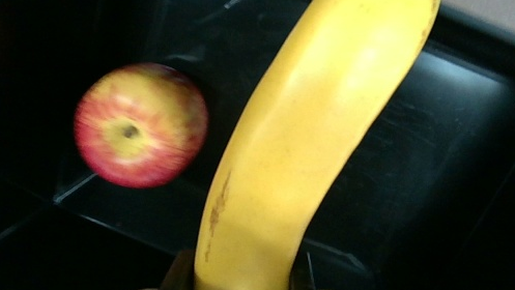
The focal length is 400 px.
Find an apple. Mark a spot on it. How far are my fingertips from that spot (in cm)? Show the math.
Where the fingertips would meet: pixel (242, 287), depth ≈ 16.4 cm
Apple: pixel (141, 120), depth ≈ 21.6 cm
Forward = object depth − fingertip depth = 21.6 − 16.4 = 5.2 cm
Right of the fingertips ≈ -5.8 cm
Down from the fingertips ≈ -7.1 cm
Distance = √(forward² + right² + down²) = √(5.2² + (-5.8)² + (-7.1)²) = 10.5 cm
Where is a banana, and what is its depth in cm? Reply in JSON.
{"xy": [339, 66], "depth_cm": 10.9}
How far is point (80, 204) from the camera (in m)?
0.315
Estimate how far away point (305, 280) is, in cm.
13.7
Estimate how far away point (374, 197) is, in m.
0.283
